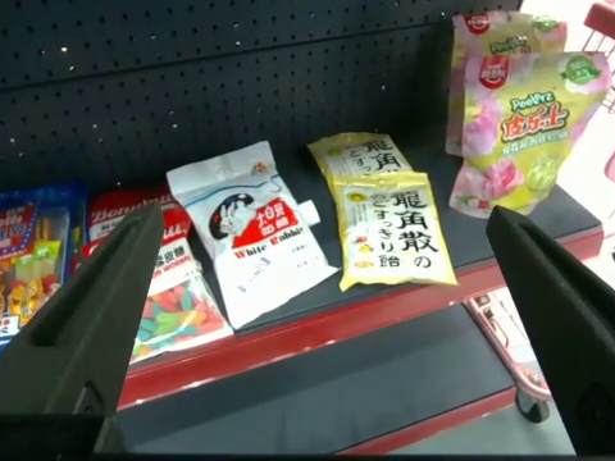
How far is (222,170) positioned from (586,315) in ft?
1.612

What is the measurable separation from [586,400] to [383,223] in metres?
0.444

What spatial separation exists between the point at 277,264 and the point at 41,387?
409 mm

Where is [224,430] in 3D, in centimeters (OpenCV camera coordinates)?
(-15.1, 36.4, 74.6)

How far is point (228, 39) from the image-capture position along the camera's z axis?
0.517 metres

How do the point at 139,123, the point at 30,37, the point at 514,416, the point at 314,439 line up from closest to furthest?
the point at 30,37, the point at 139,123, the point at 314,439, the point at 514,416

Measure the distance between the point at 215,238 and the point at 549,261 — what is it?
410mm

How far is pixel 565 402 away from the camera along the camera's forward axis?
3.67 inches

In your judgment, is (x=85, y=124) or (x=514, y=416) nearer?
(x=85, y=124)

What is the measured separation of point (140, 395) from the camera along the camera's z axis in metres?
0.428

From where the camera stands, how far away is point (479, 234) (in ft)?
1.826

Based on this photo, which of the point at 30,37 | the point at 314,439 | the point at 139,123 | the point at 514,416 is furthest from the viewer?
the point at 514,416

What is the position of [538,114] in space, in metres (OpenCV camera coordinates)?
(0.270, -0.135, 0.500)

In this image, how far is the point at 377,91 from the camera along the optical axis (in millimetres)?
645

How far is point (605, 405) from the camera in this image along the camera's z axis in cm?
8.1

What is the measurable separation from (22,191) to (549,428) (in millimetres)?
1056

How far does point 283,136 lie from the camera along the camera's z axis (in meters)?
0.640

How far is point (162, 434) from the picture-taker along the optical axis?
0.736 m

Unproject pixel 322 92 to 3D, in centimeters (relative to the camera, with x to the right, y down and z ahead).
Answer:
(2.0, -19.9, 61.3)

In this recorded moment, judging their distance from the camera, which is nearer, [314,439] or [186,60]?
[186,60]

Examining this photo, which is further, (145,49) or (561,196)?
(561,196)

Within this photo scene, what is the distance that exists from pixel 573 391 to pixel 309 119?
0.586 meters

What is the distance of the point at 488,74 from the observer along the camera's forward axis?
487 millimetres
